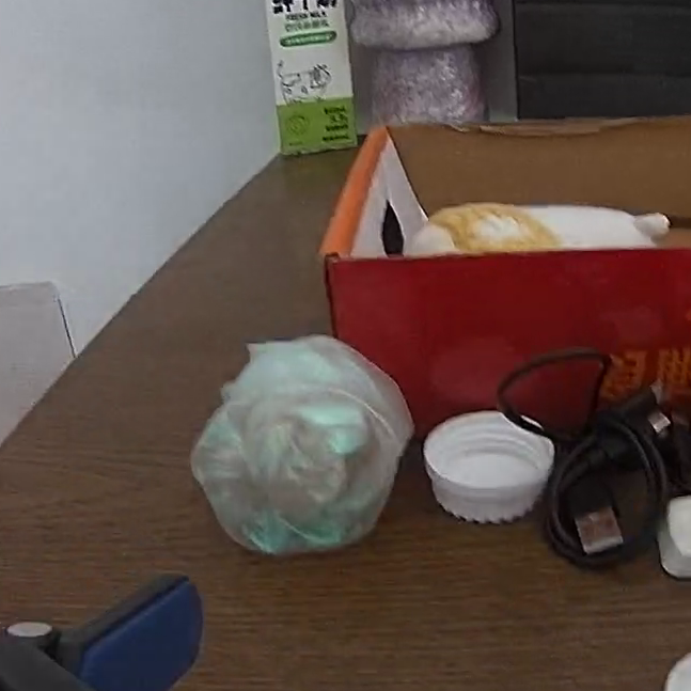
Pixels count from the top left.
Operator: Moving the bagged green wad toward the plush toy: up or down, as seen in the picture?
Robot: Up.
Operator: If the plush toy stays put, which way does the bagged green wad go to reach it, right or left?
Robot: Right.
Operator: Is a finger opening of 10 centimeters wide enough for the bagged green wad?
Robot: Yes.
